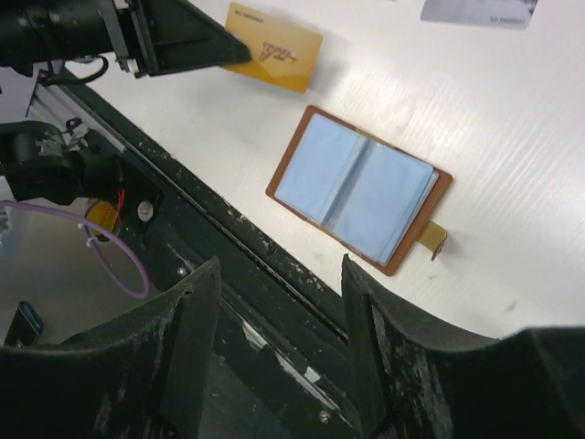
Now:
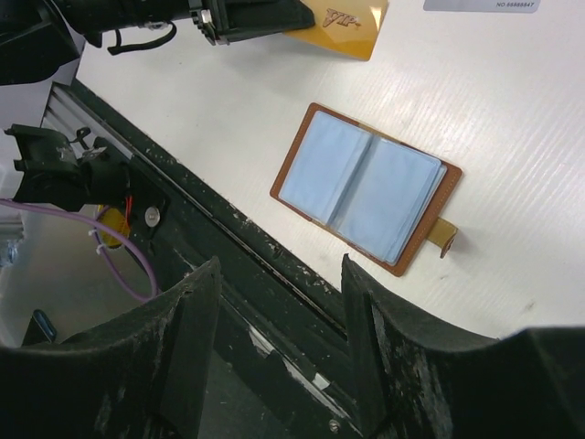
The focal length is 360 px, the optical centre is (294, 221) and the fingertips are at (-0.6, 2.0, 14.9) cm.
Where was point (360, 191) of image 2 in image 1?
[355, 193]
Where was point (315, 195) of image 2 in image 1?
[311, 195]
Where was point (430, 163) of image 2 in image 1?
[423, 169]
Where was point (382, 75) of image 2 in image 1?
[378, 81]
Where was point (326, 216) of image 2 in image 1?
[321, 216]
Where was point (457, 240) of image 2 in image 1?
[447, 244]
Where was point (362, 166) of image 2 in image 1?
[357, 169]
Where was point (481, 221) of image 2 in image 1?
[469, 226]
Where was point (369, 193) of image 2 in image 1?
[364, 195]
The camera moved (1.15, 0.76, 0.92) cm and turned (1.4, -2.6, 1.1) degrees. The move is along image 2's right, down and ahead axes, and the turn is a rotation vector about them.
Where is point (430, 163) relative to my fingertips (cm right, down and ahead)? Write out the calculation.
In image 1: (423, 169)
Lens distortion: small
With the camera's turn undone = (423, 169) rotated by (-1.4, 2.6, -1.1) degrees = (440, 174)
Parallax in y = 174 - 163 = 11 px
Pixels from centre = 174 - 221 = -47 px
Depth = (focal length * move down - pixels from centre * move ahead) / parallax = (360 * 0.76 - (-47) * 0.92) / 11 = (273.6 - (-43.24)) / 11 = 316.84 / 11 = 28.8 cm
Right of the camera = (x - centre x) * depth / focal length = (430 - 294) * 28.8 / 360 = 10.9 cm
Down from the camera = (y - centre y) * depth / focal length = (163 - 221) * 28.8 / 360 = -4.6 cm
Offset = (right, down, depth) - fingertips = (10.9, -4.6, 28.8) - (-0.6, 2.0, 14.9) = (11.5, -6.6, 13.9) cm
Between the fingers? no
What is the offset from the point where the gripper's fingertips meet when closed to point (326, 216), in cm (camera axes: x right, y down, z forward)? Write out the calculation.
In image 1: (321, 216)
Lens distortion: small
With the camera's turn undone = (321, 216) rotated by (-1.4, 2.6, -1.1) degrees = (337, 224)
Parallax in x = 337 - 326 = 11 px
Pixels from centre = 337 - 294 = 43 px
Depth = (focal length * move right - pixels from centre * move ahead) / parallax = (360 * 1.15 - 43 * 0.92) / 11 = (414 - 39.56) / 11 = 374.44 / 11 = 34.0 cm
Right of the camera = (x - centre x) * depth / focal length = (326 - 294) * 34.0 / 360 = 3.0 cm
Down from the camera = (y - centre y) * depth / focal length = (216 - 221) * 34.0 / 360 = -0.5 cm
Offset = (right, down, depth) - fingertips = (3.0, -0.5, 34.0) - (-0.6, 2.0, 14.9) = (3.6, -2.5, 19.1) cm
Between the fingers? no
